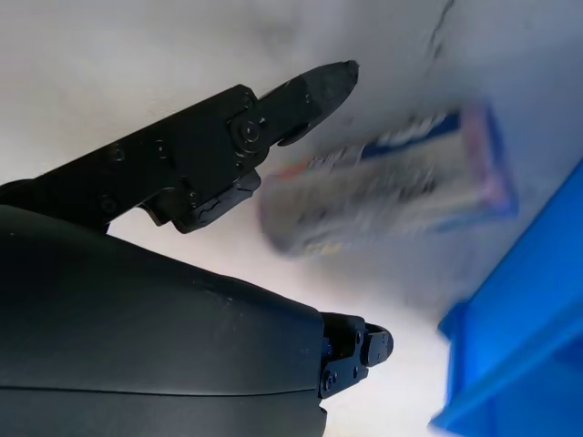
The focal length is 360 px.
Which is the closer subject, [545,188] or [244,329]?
[244,329]

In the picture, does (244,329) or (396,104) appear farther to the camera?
(396,104)

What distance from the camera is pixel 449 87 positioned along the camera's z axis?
0.533 feet

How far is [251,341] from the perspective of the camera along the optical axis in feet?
0.256

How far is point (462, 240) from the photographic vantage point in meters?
0.213

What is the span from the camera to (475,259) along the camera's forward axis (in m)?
0.220

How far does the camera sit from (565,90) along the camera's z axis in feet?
0.492

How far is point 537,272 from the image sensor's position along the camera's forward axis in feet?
0.550

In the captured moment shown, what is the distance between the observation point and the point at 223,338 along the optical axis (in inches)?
2.85

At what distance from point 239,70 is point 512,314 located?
17.8 cm

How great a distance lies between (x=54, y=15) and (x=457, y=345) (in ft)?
0.903

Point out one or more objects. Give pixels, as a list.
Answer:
- cylinder (383,195)

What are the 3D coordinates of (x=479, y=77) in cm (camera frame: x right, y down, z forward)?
(8.0, -6.3, 15.7)

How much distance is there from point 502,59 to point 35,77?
0.226 m

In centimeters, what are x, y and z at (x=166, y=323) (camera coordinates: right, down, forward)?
(-2.4, 1.8, 6.3)

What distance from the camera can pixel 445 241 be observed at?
216mm

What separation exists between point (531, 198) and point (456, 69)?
0.081 metres

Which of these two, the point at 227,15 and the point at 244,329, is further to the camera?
the point at 227,15
